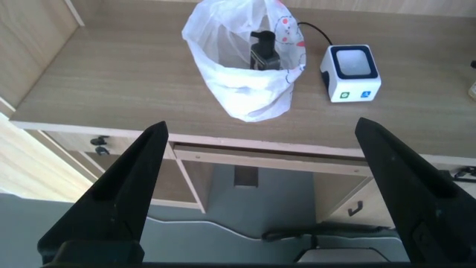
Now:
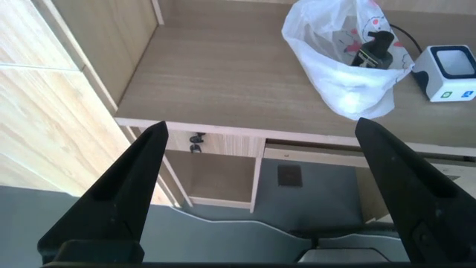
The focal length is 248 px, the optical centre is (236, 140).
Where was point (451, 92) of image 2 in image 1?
[348, 93]
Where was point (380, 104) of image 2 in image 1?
[273, 105]
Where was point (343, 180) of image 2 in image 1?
[299, 180]
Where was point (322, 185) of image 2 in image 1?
[278, 185]
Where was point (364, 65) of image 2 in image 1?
[256, 65]
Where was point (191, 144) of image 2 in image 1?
[96, 147]
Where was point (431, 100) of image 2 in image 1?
[332, 100]
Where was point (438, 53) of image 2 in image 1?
[338, 53]
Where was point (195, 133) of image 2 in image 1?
[97, 136]
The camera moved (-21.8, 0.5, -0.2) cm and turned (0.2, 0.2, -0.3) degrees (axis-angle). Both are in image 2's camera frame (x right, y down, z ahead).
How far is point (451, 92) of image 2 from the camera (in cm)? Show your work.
Same point in image 1: (348, 93)
Lens distortion: small
Without the rotation = (348, 93) rotated by (-0.2, -0.2, 0.3) degrees = (347, 95)
Parallax in x = 347 − 451 = -104 px
Pixels from centre = 347 − 236 = 111 px
Depth = (focal length × move right − pixels from centre × move ahead) / parallax = (248 × (-21.8) − 111 × (-0.2)) / (-104) = (-5406.4 − (-22.2)) / (-104) = -5384.2 / (-104) = 51.8 cm
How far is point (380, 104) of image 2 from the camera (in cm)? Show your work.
Same point in image 1: (273, 105)
Lens distortion: small
Without the rotation = (273, 105) rotated by (-0.2, -0.2, 0.3) degrees = (272, 106)
Parallax in x = 272 − 380 = -108 px
Pixels from centre = 272 − 236 = 36 px
Depth = (focal length × move right − pixels from centre × move ahead) / parallax = (248 × (-21.8) − 36 × (-0.2)) / (-108) = (-5406.4 − (-7.2)) / (-108) = -5399.2 / (-108) = 50.0 cm
